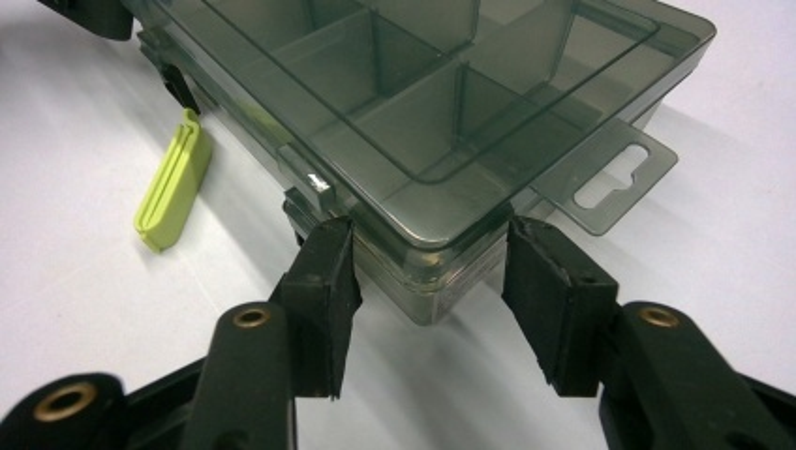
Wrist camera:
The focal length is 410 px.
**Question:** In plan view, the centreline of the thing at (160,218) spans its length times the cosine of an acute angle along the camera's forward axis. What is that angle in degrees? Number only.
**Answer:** 4

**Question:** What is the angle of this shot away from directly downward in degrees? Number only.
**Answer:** 35

